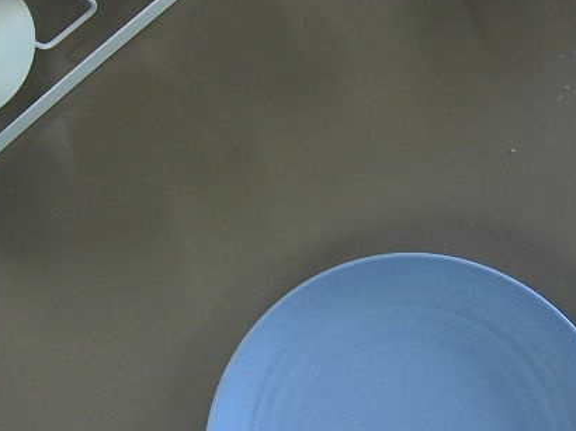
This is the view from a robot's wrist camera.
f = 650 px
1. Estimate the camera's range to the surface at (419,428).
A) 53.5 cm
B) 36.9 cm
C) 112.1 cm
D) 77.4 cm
B) 36.9 cm
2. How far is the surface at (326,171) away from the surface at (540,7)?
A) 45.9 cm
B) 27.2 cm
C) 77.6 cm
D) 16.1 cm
D) 16.1 cm
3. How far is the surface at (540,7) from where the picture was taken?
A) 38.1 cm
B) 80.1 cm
A) 38.1 cm
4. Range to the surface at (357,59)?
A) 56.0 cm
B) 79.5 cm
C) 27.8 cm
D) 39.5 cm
D) 39.5 cm
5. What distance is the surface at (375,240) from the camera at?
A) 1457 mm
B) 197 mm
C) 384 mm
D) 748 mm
C) 384 mm
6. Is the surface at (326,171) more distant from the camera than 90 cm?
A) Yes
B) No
B) No
